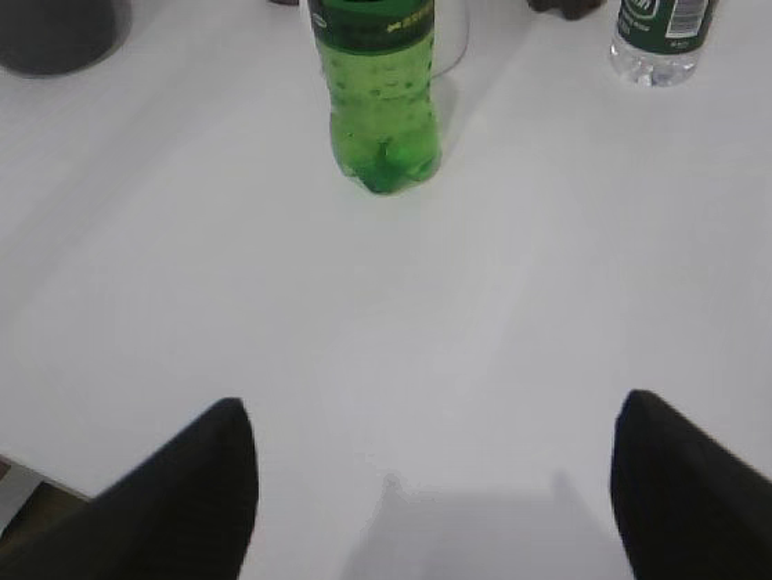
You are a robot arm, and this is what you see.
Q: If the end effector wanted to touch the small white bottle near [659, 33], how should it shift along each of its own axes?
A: 138 mm to the right, 53 mm up, 337 mm forward
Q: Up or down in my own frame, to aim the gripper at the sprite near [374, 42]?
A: up
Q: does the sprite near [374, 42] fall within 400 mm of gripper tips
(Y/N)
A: Y
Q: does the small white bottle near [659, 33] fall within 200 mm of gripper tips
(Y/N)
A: N
